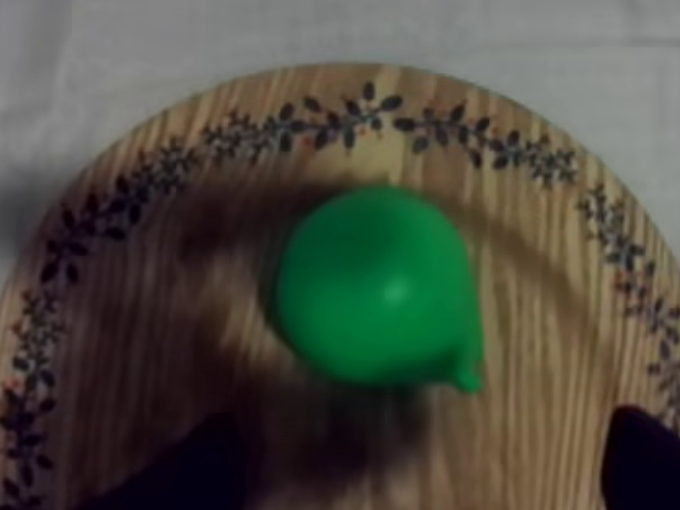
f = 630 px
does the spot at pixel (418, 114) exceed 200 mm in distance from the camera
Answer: Yes
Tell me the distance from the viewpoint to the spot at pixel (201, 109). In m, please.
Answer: Around 0.259 m
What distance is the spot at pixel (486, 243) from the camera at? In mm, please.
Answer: Around 261 mm
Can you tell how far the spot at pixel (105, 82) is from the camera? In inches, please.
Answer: Around 10.1 in
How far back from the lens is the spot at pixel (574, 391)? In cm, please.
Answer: Around 25.8 cm
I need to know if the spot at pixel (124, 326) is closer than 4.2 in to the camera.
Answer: No
